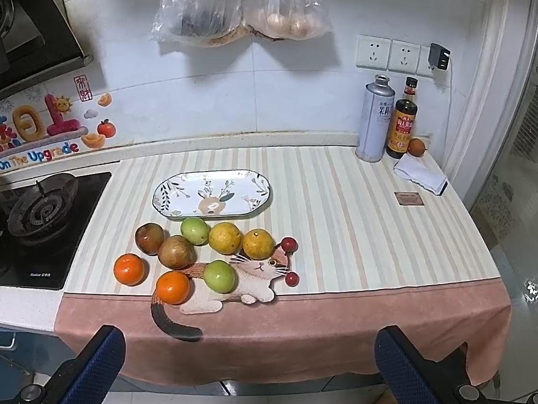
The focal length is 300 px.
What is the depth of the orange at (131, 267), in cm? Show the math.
Actual size ≈ 6.6 cm
Edge pixels: (123, 285), (138, 255)
Size in pixels = √((138 − 123)² + (285 − 255)²) = 34 px
Depth = focal length × actual size / size in pixels = 300 × 6.6 / 34 = 58.2 cm
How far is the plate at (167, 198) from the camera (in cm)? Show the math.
Actual size ≈ 28.8 cm
Edge pixels: (152, 198), (271, 192)
Size in pixels = √((271 − 152)² + (198 − 192)²) = 119 px
Depth = focal length × actual size / size in pixels = 300 × 28.8 / 119 = 72.6 cm
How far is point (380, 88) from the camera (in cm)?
63.4
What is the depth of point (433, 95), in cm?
68.4
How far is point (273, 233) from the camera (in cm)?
64.3
